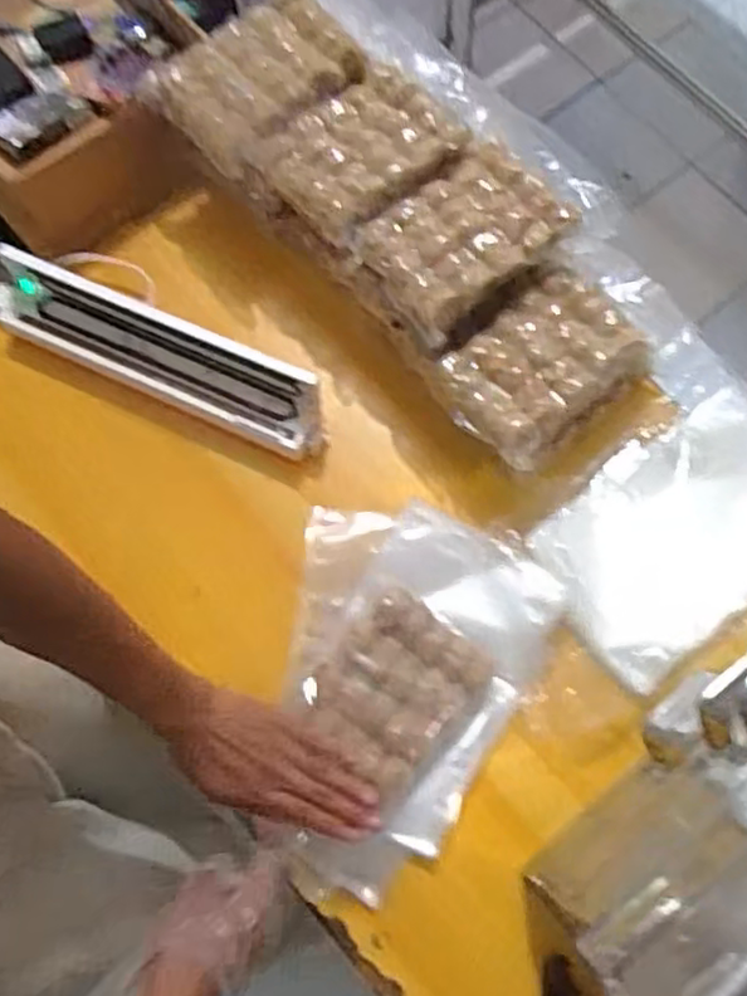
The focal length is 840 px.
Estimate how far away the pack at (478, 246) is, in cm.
78.1
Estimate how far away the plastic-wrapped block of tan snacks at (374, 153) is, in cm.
80.4
